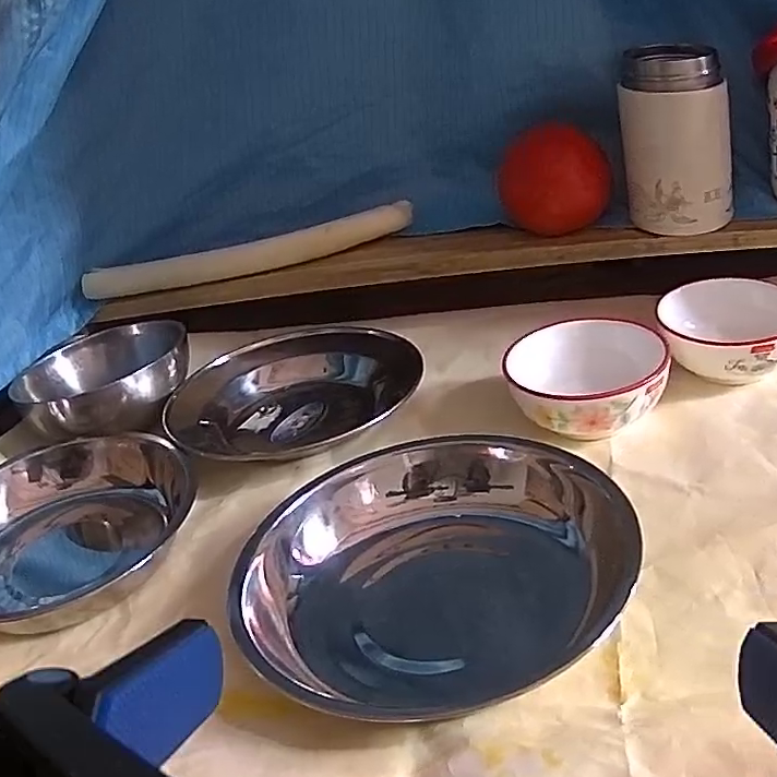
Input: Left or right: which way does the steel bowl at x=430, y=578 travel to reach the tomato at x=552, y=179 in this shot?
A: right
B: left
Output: A
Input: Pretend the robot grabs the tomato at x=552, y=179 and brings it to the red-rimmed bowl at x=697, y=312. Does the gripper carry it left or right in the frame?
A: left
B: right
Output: B
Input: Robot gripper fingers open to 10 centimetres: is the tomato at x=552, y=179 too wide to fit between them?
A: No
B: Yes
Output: A
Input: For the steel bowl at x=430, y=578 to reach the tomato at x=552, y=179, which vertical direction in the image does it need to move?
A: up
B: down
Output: A
